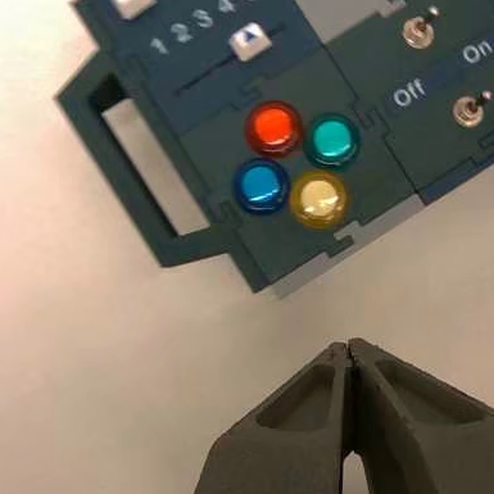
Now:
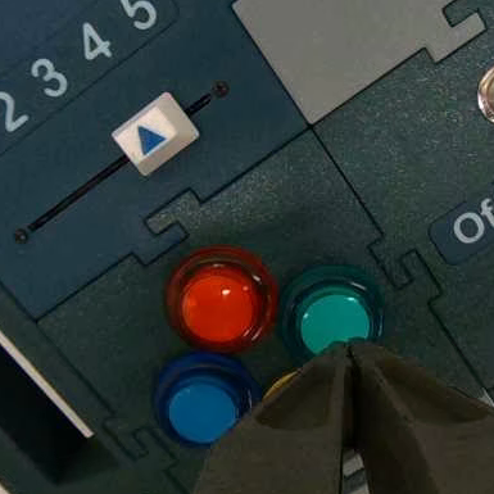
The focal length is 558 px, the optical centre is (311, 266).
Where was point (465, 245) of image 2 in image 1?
[400, 107]
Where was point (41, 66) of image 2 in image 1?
[199, 12]
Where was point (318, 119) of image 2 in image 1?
[327, 42]
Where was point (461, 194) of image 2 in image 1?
[397, 80]
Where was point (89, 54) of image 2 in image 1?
[221, 8]
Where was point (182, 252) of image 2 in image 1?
[256, 103]
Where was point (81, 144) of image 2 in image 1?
[213, 49]
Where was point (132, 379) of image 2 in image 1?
[223, 172]
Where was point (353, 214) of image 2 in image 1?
[343, 88]
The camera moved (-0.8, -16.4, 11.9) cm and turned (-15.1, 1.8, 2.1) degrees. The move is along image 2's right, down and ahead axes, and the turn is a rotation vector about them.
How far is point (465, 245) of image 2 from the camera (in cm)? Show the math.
Match in image 1: (400, 107)
Lens distortion: small
Without the rotation = (400, 107) rotated by (15.1, -1.8, -2.1) degrees = (382, -71)
Shift in y = -71 − 245 = -316 px
Pixels from centre = -71 − 266 = -337 px
Depth = (focal length × move down − pixels from centre × move ahead) ÷ shift = (558 × (-16.4) − (-337) × 11.9) ÷ (-316) = (-9151.2 − (-4010.3)) ÷ (-316) = -5140.9 ÷ (-316) = 16.3 cm
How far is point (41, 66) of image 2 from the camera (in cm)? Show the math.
Match in image 1: (199, 12)
Lens distortion: small
Without the rotation = (199, 12) rotated by (15.1, -1.8, -2.1) degrees = (144, -192)
Shift in y = -192 − 66 = -258 px
Pixels from centre = -192 − 266 = -458 px
Depth = (focal length × move down − pixels from centre × move ahead) ÷ shift = (558 × (-16.4) − (-458) × 11.9) ÷ (-258) = (-9151.2 − (-5450.2)) ÷ (-258) = -3701 ÷ (-258) = 14.3 cm
